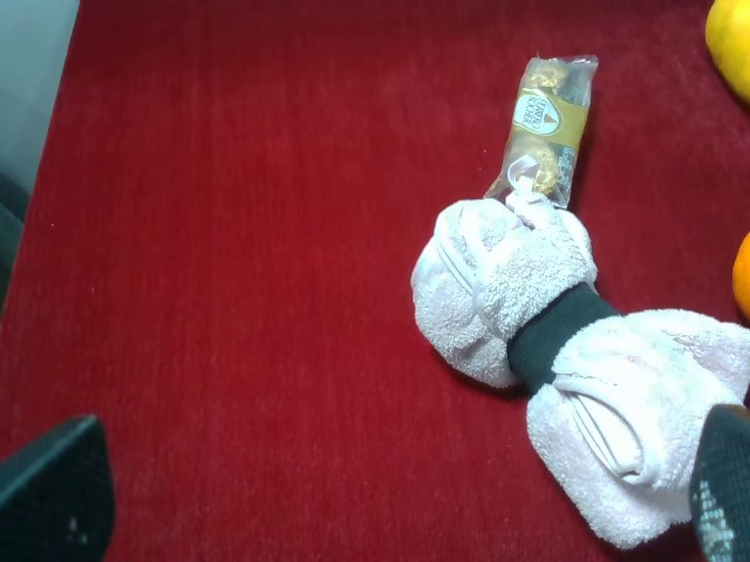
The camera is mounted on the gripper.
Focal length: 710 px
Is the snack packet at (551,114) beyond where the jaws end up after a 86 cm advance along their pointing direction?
no
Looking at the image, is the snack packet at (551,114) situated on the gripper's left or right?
right
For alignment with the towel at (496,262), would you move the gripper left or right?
right
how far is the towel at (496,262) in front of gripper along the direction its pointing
about 0.213 m
